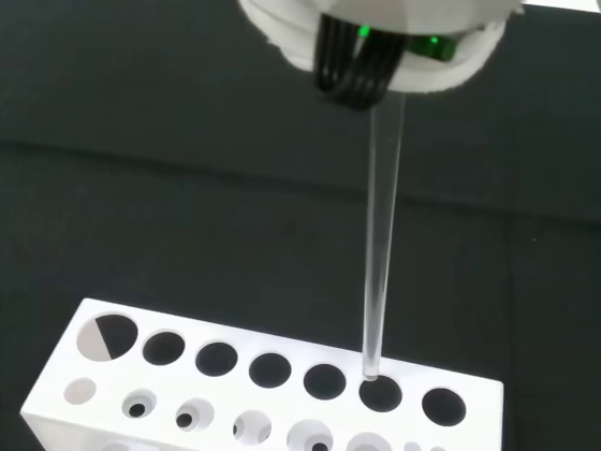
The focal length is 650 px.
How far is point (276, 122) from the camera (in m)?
0.60
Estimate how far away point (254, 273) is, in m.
0.49
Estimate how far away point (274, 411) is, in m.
0.32
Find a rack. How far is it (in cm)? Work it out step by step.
Location: (129, 425)
Endpoints: (23, 406), (502, 406)
Apparent size = 502 - 23 = 479 px
Real size ≈ 23.5 cm
Distance from the camera = focal length * real size / apparent size = 650 * 23.5 / 479 = 31.9 cm
